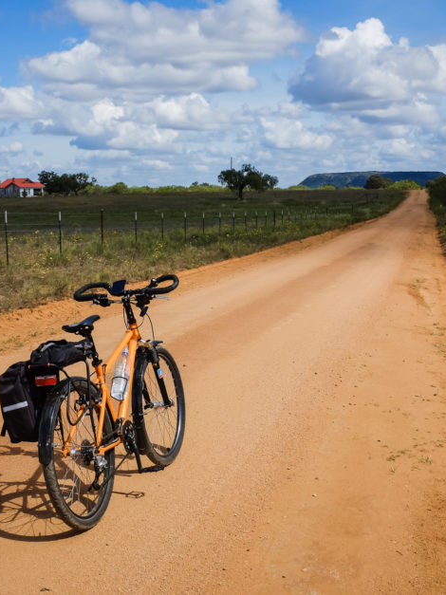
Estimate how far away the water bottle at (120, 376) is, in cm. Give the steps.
Endpoints: (126, 345), (116, 400)
Real size ~ 38.1 cm
Size in pixels = sqrt((126 - 116)**2 + (400 - 345)**2) = 56 px
Focal length ~ 640 px
Distance from the camera = focal length * real size / size in pixels = 640 * 38.1 / 56 = 435.4 cm
